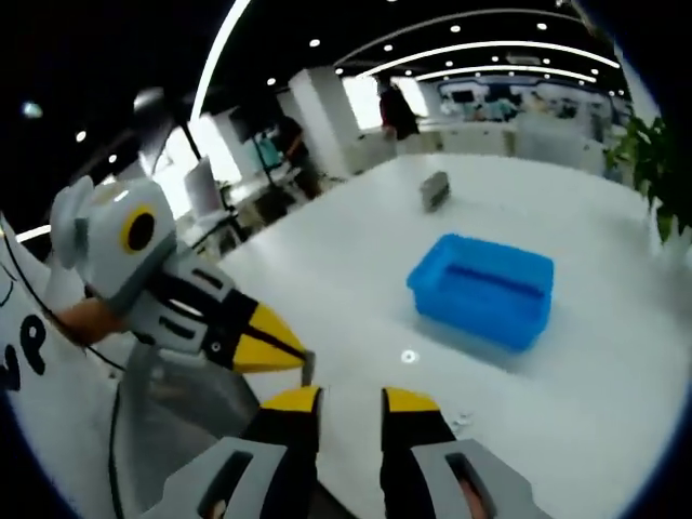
Of point <449, 220> and point <190, 183>, the more distant from the viewpoint is point <190, 183>.
From point <511, 143> to point <400, 305> it is 274 centimetres.
From the viewpoint of this photo, point <236, 169> is 359 centimetres away.
